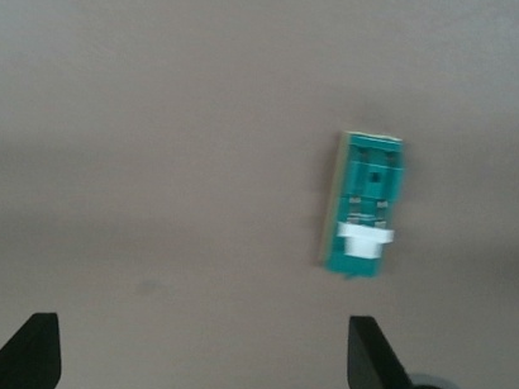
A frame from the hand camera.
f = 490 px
- You're trying to reach the switch at column 362, row 204. Move left or right?
- Right.
- From the tips of the fingers, how far forward along the approach axis is the switch at column 362, row 204? Answer in inches.
- About 9.2 inches.
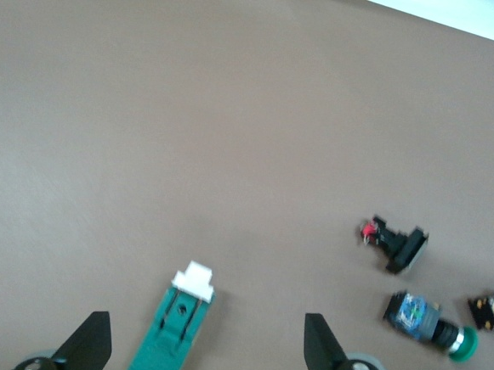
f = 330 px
- You're trying to reach the load switch at column 167, row 348. Move left or right?
- Left.
- From the tips of the fingers, how far forward along the approach axis is the load switch at column 167, row 348? Answer in inches.
- About 5.1 inches.
